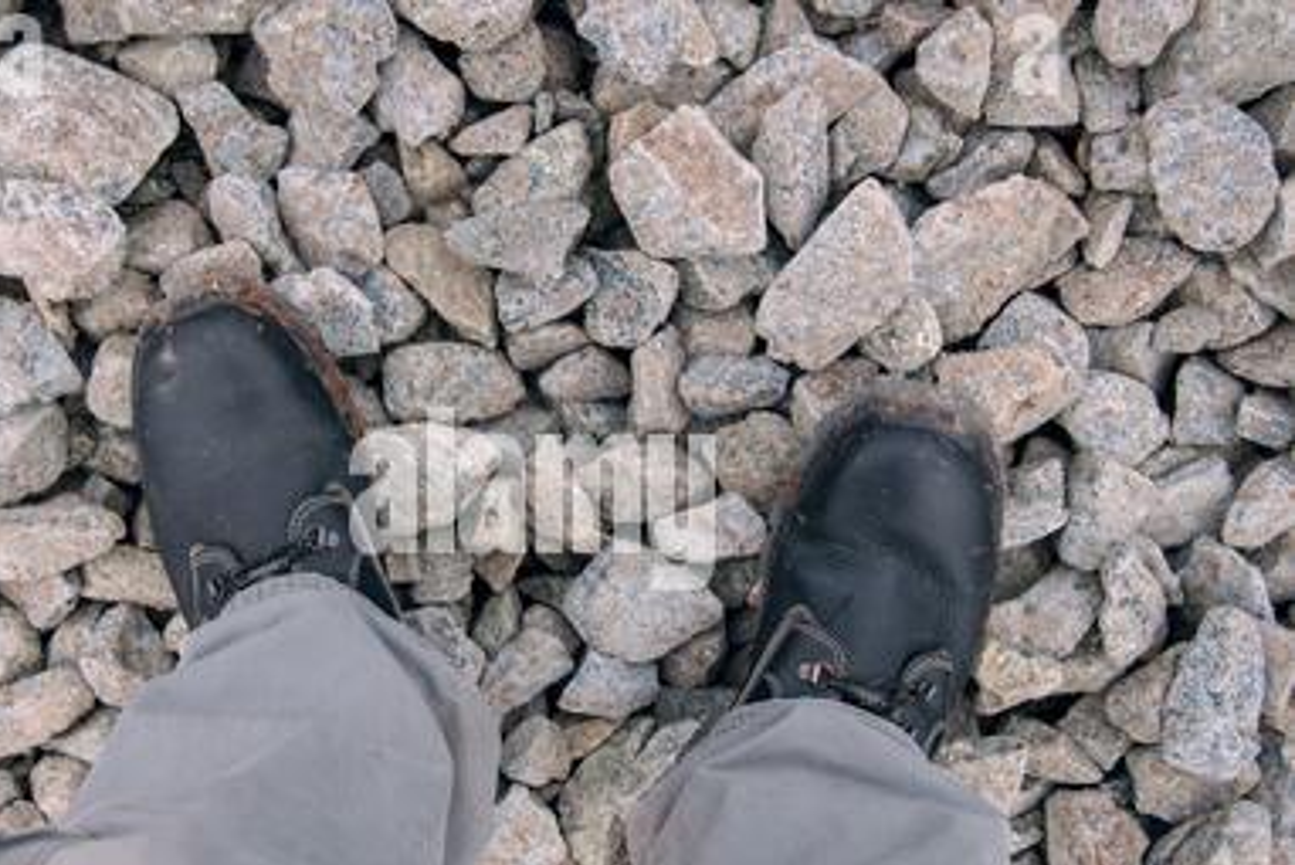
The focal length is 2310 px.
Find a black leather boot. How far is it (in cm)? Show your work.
Location: (883, 564)
Endpoints: (845, 700), (927, 391)
Apparent size = sqrt((927 - 845)^2 + (700 - 391)^2) = 320 px
Actual size: about 15.5 cm
Depth = focal length * actual size / apparent size = 2310 * 15.5 / 320 = 111.9 cm
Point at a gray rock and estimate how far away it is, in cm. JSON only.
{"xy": [62, 123], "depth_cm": 105.8}
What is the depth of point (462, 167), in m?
1.10
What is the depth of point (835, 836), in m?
0.96
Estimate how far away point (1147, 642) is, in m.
1.12
